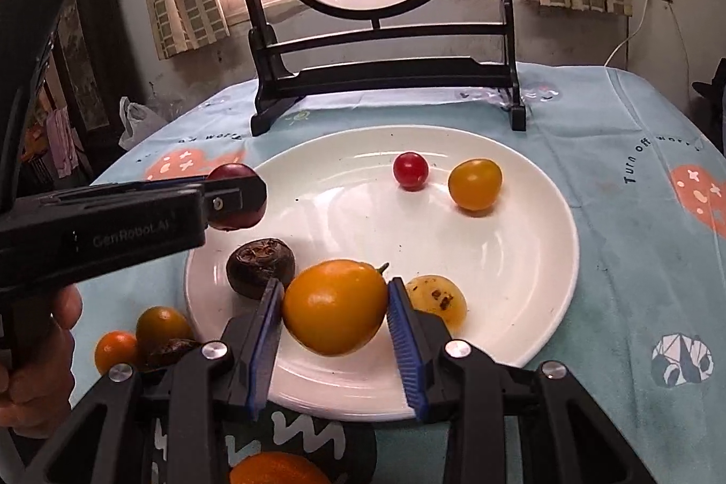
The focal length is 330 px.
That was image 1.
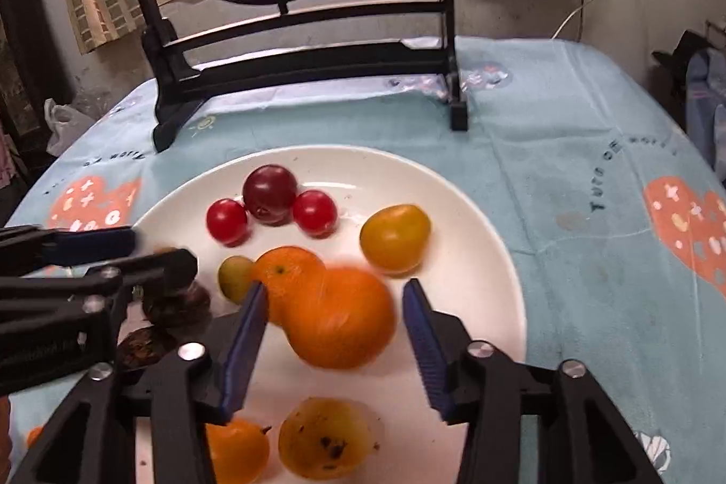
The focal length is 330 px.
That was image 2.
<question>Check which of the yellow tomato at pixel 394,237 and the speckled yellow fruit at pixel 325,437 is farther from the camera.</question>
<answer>yellow tomato</answer>
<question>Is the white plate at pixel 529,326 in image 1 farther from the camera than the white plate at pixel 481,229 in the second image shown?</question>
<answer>no</answer>
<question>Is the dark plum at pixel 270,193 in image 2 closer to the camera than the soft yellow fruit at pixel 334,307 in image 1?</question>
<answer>no</answer>
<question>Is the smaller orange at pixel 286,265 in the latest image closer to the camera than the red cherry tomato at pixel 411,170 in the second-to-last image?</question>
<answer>yes</answer>
